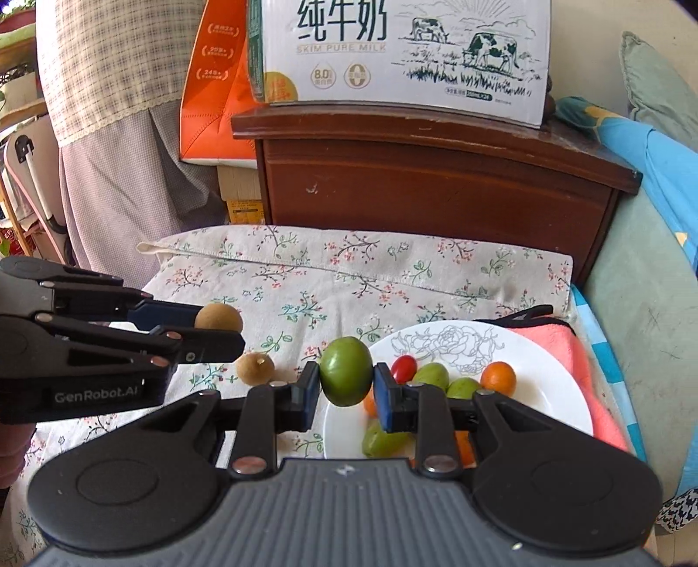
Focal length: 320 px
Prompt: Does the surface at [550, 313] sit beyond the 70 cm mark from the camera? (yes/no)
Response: No.

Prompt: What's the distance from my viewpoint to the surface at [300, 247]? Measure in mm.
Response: Roughly 379 mm from the viewpoint.

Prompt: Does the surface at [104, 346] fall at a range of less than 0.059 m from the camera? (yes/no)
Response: No.

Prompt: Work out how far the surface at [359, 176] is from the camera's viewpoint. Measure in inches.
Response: Estimated at 13.9 in.

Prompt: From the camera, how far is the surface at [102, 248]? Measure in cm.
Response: Roughly 50.6 cm from the viewpoint.

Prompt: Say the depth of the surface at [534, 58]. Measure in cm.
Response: Approximately 25.0 cm.

